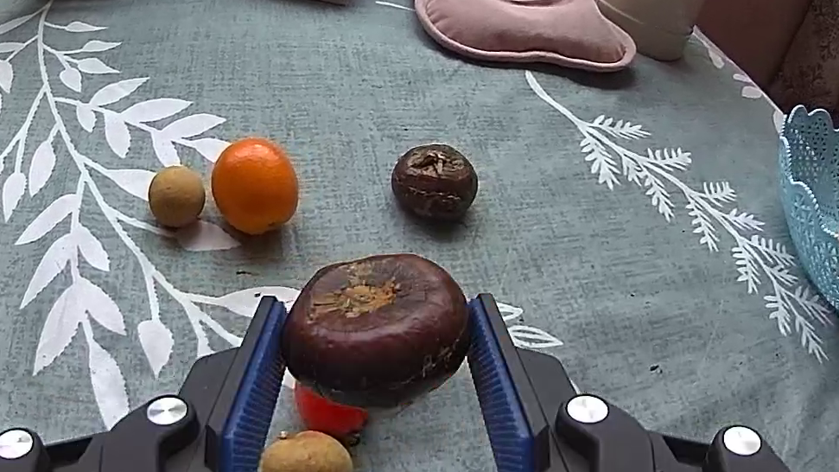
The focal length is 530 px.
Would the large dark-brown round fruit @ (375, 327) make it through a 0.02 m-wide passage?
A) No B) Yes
A
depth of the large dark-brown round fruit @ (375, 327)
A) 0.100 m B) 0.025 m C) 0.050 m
A
